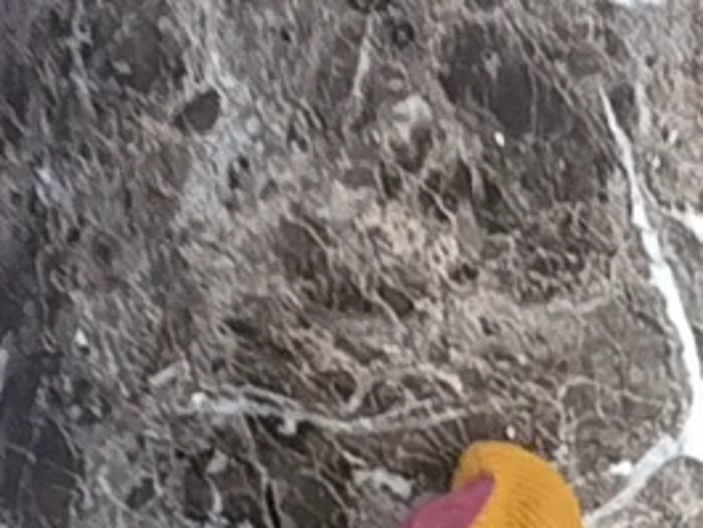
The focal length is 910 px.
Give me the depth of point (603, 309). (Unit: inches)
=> 9in
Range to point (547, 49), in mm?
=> 265mm
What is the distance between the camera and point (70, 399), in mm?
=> 262mm
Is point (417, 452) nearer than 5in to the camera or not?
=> no
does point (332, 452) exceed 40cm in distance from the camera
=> no
